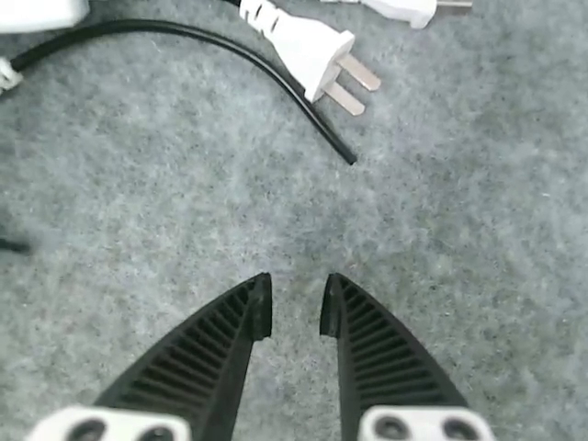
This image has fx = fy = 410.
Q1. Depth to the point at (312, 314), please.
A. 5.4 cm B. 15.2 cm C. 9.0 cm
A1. B

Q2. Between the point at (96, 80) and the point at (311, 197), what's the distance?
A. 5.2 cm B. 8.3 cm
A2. B

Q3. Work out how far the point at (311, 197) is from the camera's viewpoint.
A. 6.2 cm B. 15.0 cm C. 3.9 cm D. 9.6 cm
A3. B

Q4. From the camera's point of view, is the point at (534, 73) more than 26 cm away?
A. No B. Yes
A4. A

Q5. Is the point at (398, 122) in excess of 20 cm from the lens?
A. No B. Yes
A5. A

